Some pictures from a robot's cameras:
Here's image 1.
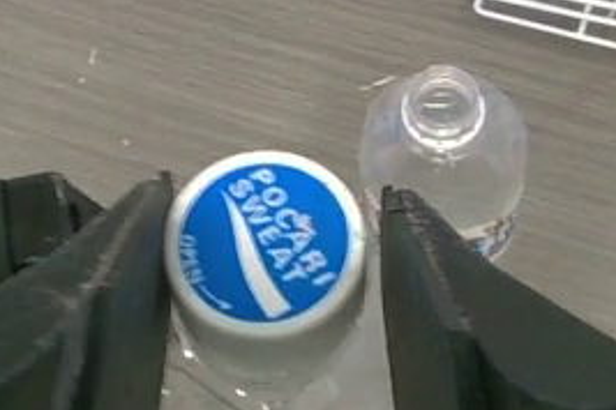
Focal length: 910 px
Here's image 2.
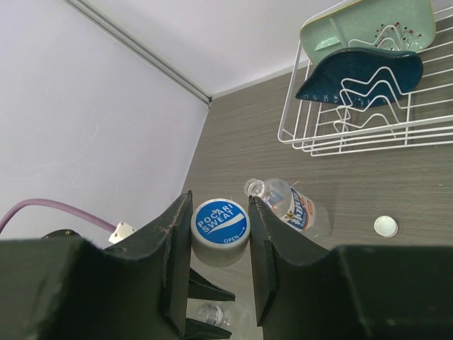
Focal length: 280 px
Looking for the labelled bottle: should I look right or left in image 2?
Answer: right
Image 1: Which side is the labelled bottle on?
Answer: right
